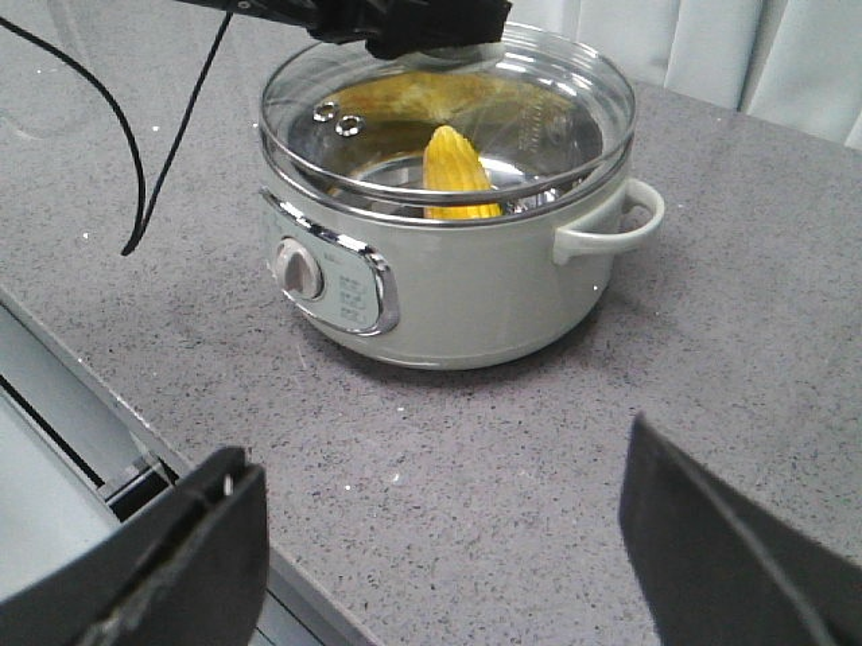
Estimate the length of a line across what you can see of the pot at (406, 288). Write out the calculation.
True size ≈ 22.7 cm
Opposite edges: (263, 220), (638, 181)
Size in the image = √((638 − 263)² + (220 − 181)²) = 377 px
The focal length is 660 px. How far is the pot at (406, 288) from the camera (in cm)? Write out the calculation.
Distance from the camera = focal length × true size / size in the image = 660 × 22.7 / 377 = 39.7 cm
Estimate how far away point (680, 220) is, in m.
0.571
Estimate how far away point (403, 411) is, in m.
0.424
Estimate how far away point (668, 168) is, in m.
0.628
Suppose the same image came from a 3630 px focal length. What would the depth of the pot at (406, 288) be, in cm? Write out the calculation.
Distance from the camera = focal length × true size / size in the image = 3630 × 22.7 / 377 = 218.6 cm
